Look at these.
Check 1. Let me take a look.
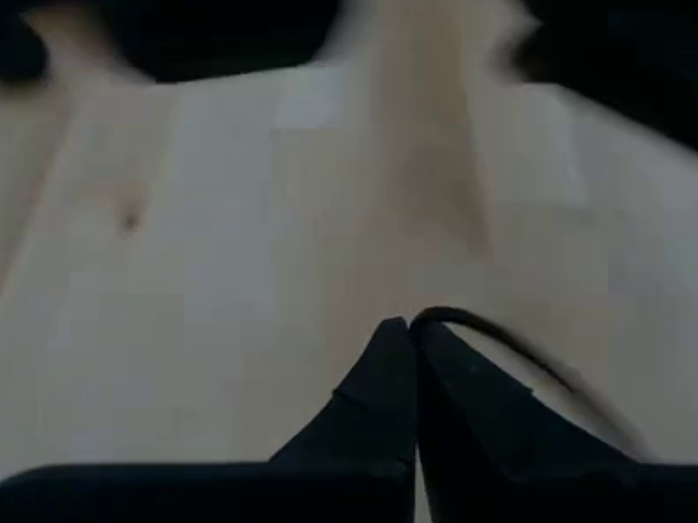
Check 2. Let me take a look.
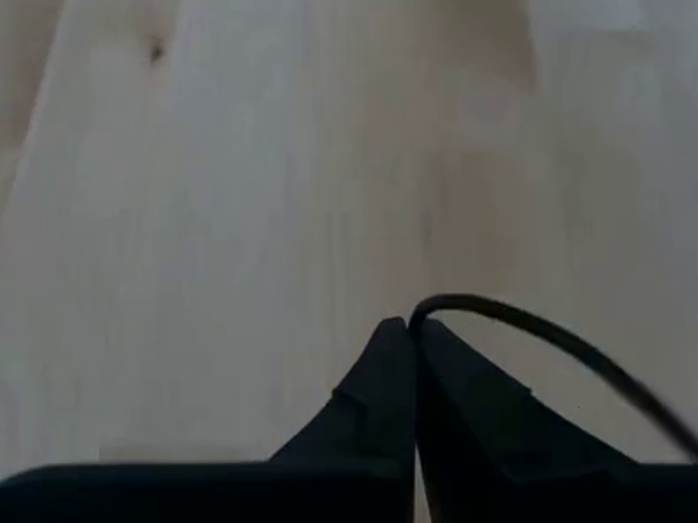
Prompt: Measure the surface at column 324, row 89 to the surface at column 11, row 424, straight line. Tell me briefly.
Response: Roughly 5 inches.

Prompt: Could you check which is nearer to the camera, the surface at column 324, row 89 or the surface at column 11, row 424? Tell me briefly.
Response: Pretty sure it's the surface at column 11, row 424.

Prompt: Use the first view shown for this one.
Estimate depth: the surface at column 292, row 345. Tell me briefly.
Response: Roughly 7 inches.

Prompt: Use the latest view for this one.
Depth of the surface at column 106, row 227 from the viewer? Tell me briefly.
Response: 7 inches, roughly.

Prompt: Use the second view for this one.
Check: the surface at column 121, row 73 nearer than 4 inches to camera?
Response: no

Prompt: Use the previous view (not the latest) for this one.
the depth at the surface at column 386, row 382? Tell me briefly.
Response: Close to 3 inches.

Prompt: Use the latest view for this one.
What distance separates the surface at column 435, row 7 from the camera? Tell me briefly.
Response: 8 inches or so.

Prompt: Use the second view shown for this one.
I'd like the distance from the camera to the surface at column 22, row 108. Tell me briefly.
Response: It's 8 inches away.

